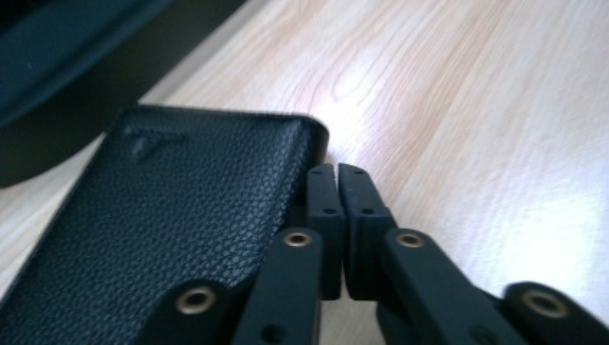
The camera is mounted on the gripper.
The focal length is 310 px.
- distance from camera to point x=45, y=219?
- Around 13.9 centimeters.
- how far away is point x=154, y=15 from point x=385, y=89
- Around 11.8 centimeters.
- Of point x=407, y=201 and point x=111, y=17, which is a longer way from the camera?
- Point x=111, y=17.
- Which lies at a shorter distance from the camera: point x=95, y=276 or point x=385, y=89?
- Point x=95, y=276.
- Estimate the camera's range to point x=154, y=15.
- Around 15.1 centimeters.
